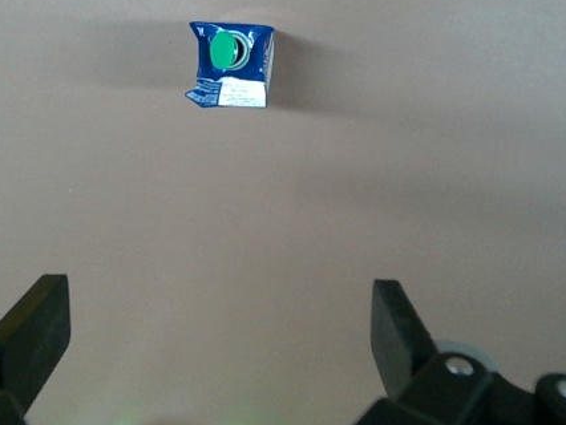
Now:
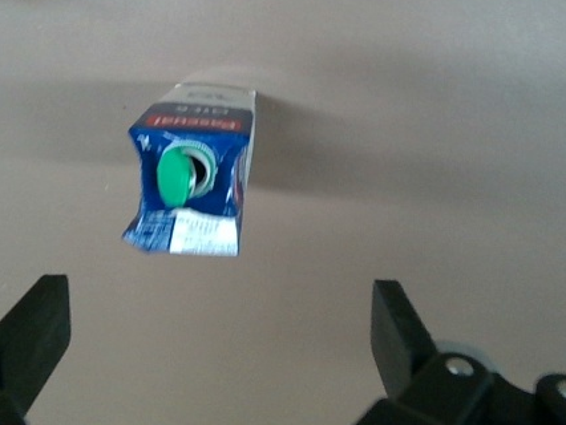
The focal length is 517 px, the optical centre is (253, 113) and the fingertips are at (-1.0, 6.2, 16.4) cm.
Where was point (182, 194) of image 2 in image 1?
[228, 59]
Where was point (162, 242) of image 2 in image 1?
[213, 99]
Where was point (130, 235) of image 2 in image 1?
[191, 93]
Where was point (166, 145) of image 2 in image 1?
[216, 31]
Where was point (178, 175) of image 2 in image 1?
[226, 45]
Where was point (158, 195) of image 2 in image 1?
[210, 64]
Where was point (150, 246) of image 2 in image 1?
[205, 101]
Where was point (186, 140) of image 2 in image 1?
[229, 30]
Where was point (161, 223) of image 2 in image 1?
[212, 86]
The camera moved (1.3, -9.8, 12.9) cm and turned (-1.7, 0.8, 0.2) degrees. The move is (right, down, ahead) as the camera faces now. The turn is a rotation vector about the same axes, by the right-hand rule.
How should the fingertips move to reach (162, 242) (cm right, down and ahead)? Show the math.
In image 1: (213, 99)
Lens distortion: small
Corrected for the turn = (213, 99) rotated by (1.7, -0.8, -0.2) degrees = (206, 84)
Disparity in y = 84 - 242 = -158 px
Pixels from centre = 84 - 113 = -29 px
Depth = (focal length · move down - pixels from centre · move ahead) / disparity = (517 · (-9.8) - (-29) · 12.9) / (-158) = (-5066.6 - (-374.1)) / (-158) = -4692.5 / (-158) = 29.7 cm
Right of the camera = (x - centre x) · depth / focal length = (162 - 253) · 29.7 / 517 = -5.2 cm
Down from the camera = (y - centre y) · depth / focal length = (242 - 113) · 29.7 / 517 = 7.4 cm
From the fingertips = (right, down, depth) - fingertips = (-5.2, 7.4, 29.7) - (-1.0, 6.2, 16.4) = (-4.2, 1.2, 13.3) cm
Between the fingers? no
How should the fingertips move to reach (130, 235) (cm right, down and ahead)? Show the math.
In image 1: (191, 93)
Lens distortion: small
Corrected for the turn = (191, 93) rotated by (1.7, -0.8, -0.2) degrees = (183, 78)
Disparity in y = 78 - 235 = -157 px
Pixels from centre = 78 - 113 = -35 px
Depth = (focal length · move down - pixels from centre · move ahead) / disparity = (517 · (-9.8) - (-35) · 12.9) / (-157) = (-5066.6 - (-451.5)) / (-157) = -4615.1 / (-157) = 29.4 cm
Right of the camera = (x - centre x) · depth / focal length = (130 - 253) · 29.4 / 517 = -7.0 cm
Down from the camera = (y - centre y) · depth / focal length = (235 - 113) · 29.4 / 517 = 6.9 cm
From the fingertips = (right, down, depth) - fingertips = (-7.0, 6.9, 29.4) - (-1.0, 6.2, 16.4) = (-6.0, 0.7, 13.0) cm
Between the fingers? no
